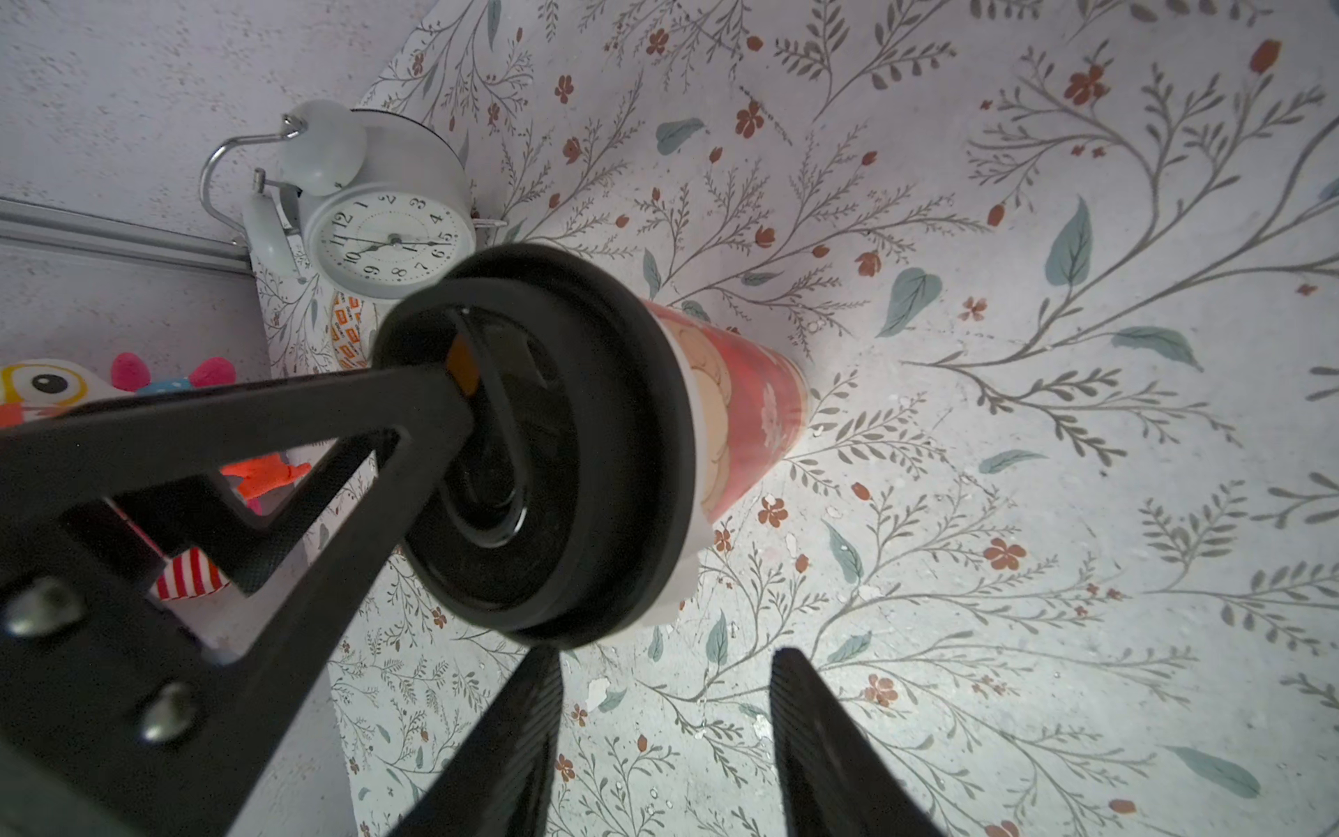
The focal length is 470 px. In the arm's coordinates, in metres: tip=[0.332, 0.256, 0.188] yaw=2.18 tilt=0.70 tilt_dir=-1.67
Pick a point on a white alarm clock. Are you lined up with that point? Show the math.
White alarm clock: at (391, 240)
Spot straight below the gripper: (847, 507)
Offset right in the image: about -0.282 m
Offset up in the image: about 0.149 m
Image right, in the arm's axes = (cos(yaw), sin(yaw)) = (cos(2.18), sin(2.18)) = (-0.572, 0.820)
Image up, in the arm's axes = (-sin(yaw), cos(yaw)) = (-0.820, -0.572)
Move = offset right * image right + offset up * image up = -0.282 * (-0.572, 0.820) + 0.149 * (-0.820, -0.572) = (0.039, -0.316) m
New position = tip + move = (0.332, 0.256) + (0.039, -0.316) = (0.371, -0.060) m
Length of the move = sqrt(0.039^2 + (-0.316)^2) = 0.318 m
Lined up (within 0.02 m)? 0.318 >= 0.02, so no
